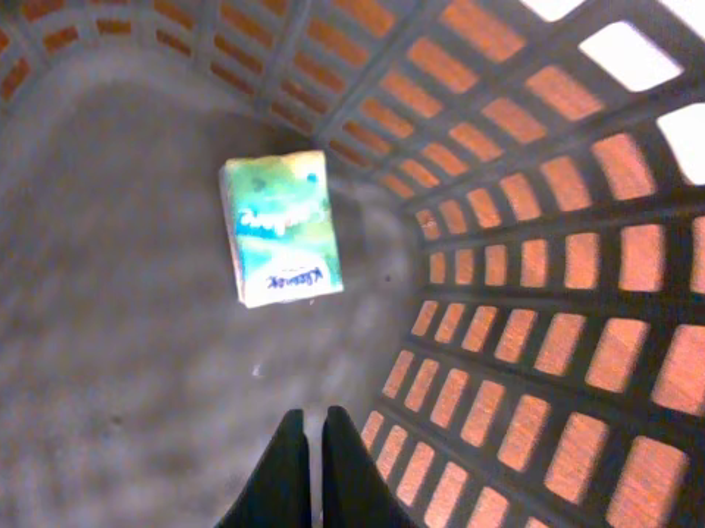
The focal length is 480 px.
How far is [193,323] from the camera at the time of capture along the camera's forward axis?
246mm

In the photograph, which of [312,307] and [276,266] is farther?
[312,307]

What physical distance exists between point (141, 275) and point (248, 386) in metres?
0.08

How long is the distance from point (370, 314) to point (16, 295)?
17.9 cm

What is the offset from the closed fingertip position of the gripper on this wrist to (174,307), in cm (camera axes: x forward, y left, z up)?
(14.8, 8.6, 1.1)

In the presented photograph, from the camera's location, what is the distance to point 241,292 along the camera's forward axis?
9.02 inches

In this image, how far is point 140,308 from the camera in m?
0.24

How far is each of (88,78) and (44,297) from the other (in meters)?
0.11

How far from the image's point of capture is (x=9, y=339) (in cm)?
21.6

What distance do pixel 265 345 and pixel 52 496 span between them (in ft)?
0.41

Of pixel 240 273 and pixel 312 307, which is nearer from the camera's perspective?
pixel 240 273

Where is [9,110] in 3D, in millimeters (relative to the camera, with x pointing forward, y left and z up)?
(208, 159, 71)

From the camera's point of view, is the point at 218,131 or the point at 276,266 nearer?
the point at 276,266

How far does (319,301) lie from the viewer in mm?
264

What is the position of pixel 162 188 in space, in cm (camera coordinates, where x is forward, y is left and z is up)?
(24.1, 9.9, 3.9)

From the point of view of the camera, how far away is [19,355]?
218mm

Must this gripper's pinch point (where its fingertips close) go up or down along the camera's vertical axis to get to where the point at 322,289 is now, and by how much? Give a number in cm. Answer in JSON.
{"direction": "up", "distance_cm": 2.1}

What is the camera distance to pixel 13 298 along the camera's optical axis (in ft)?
0.71

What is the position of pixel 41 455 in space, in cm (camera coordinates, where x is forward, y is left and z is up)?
(22.1, 15.2, -9.4)

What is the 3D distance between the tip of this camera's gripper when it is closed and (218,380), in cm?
16.9

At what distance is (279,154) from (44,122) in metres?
0.12

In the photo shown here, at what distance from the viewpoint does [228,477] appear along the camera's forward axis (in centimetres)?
24.8

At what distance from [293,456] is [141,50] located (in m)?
0.23

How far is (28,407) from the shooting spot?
219 millimetres
